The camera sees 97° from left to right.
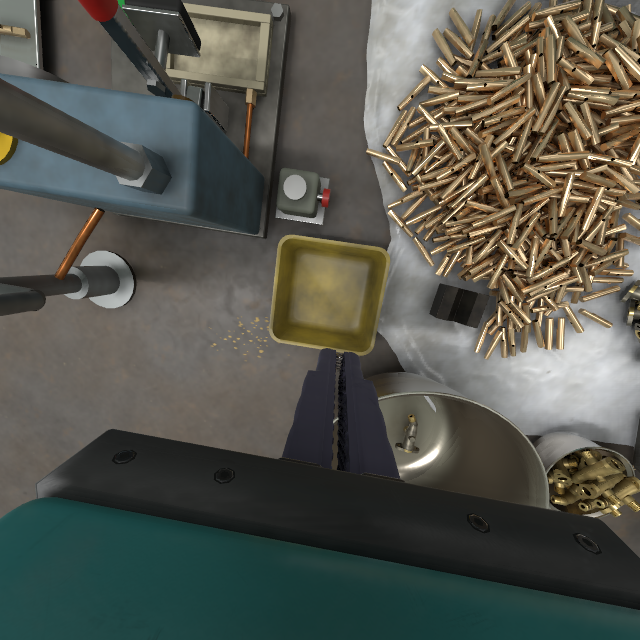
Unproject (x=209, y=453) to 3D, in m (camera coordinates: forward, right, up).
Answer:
(0.071, -0.028, -0.034)

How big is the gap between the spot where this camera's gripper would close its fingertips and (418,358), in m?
0.181

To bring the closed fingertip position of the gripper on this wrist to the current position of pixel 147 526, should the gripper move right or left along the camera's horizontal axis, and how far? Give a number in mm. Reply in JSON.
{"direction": "left", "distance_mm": 44}

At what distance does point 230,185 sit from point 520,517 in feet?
0.803

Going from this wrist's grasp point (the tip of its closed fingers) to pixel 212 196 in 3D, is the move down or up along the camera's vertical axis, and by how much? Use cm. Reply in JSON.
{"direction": "up", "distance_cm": 11.8}

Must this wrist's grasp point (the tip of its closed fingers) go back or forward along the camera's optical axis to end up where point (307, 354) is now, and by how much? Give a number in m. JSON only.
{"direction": "forward", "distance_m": 0.154}

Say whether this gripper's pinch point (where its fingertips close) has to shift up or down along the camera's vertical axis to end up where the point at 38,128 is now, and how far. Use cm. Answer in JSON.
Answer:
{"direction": "up", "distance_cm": 10.0}

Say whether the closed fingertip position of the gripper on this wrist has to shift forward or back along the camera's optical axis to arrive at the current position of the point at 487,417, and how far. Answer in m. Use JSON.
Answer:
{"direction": "forward", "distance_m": 0.070}

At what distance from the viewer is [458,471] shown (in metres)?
0.343

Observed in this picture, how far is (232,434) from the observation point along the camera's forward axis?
0.392 m

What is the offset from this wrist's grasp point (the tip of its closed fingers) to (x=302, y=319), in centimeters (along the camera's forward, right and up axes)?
(14.2, -3.4, 3.4)

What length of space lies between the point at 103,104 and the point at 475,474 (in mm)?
455

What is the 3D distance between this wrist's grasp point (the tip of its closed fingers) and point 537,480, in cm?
20.5

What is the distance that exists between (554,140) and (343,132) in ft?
0.677

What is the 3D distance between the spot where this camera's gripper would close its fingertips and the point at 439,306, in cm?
16.7

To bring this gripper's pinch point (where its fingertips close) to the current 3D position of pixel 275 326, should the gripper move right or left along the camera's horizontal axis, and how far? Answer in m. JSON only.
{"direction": "left", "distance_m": 0.062}

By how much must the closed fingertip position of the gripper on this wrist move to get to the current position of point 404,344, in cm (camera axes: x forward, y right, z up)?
(14.1, 9.1, 0.3)

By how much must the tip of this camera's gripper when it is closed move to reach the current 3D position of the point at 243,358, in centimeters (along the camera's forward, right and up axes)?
(16.1, -11.3, -1.7)

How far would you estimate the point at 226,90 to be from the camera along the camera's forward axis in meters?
0.287

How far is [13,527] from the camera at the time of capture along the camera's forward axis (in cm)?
4.7
